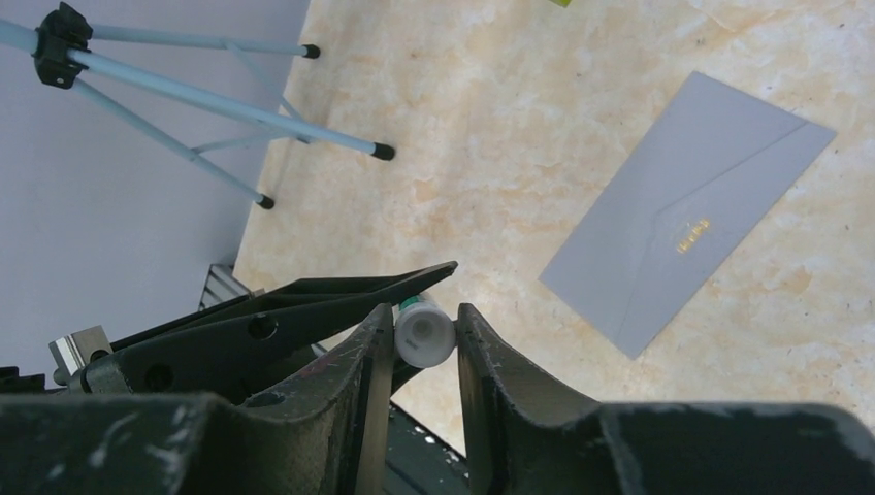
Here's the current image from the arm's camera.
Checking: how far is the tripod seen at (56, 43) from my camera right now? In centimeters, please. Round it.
36 cm from the camera.
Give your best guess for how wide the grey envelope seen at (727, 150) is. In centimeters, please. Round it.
Probably around 11 cm.
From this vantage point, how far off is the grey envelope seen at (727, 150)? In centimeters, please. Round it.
Maybe 35 cm.
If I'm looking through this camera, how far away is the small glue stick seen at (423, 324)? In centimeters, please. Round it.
Roughly 15 cm.
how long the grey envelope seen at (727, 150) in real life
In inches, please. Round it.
close to 9 in
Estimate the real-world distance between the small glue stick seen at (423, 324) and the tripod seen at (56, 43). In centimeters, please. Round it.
The distance is about 43 cm.
